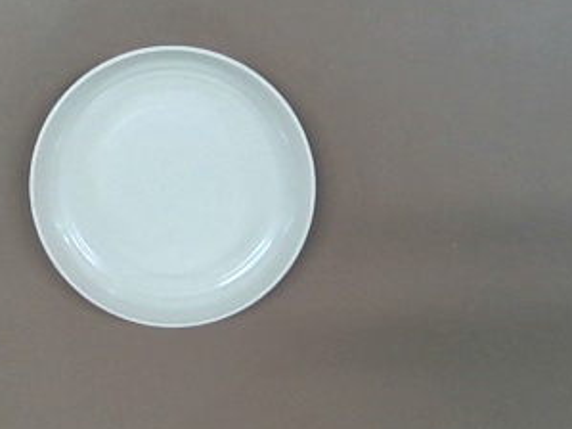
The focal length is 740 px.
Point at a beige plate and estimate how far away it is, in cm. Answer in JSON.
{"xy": [175, 184], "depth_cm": 53.6}
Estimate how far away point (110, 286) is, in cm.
54.7
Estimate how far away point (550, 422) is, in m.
0.584
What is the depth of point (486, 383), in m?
0.575
